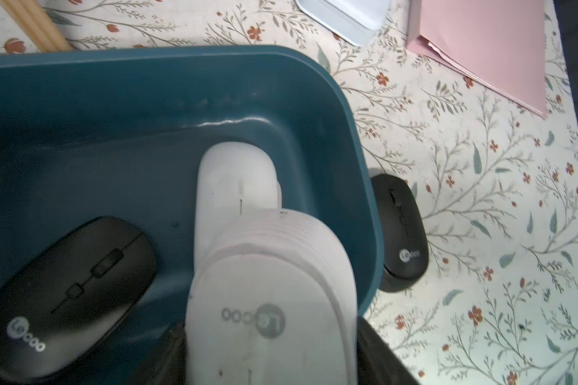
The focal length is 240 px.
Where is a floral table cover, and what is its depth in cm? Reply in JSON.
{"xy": [496, 330], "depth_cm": 25.5}
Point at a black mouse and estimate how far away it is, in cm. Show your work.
Pixel: (62, 303)
Opposite edges: (32, 261), (100, 342)
Size in the image = sqrt((100 - 32)^2 + (342 - 261)^2) = 106 px
True size ≈ 5.5 cm
Depth = focal length * true size / size in the image = 240 * 5.5 / 106 = 12.5 cm
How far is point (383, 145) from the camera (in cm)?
24.1
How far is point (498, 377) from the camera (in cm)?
24.9
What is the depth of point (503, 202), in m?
0.28
